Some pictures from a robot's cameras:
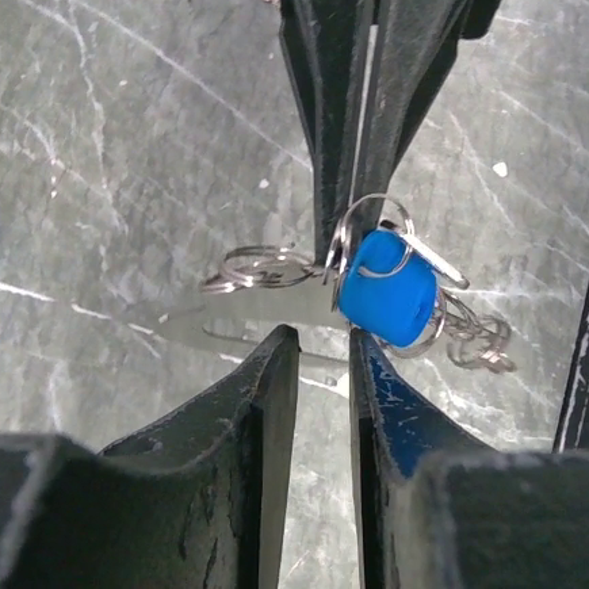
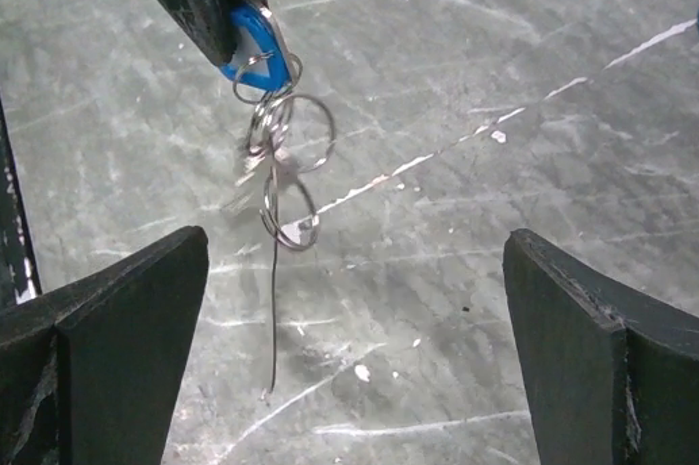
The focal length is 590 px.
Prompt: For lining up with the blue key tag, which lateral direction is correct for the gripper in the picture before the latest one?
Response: right

